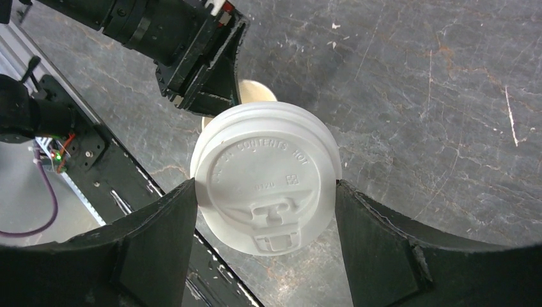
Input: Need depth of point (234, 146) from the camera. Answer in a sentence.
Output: The distance between the lens and point (234, 146) is 0.136m.
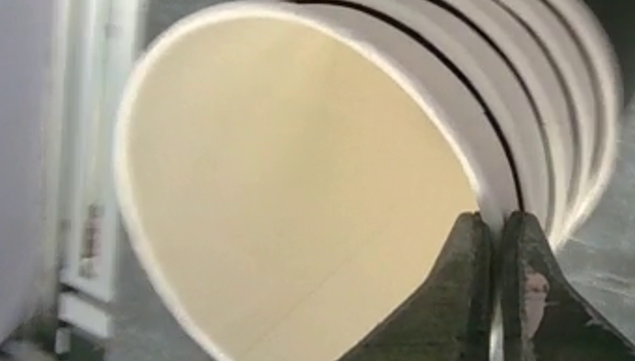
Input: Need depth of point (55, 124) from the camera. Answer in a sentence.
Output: The distance between the lens and point (55, 124) is 0.508m.
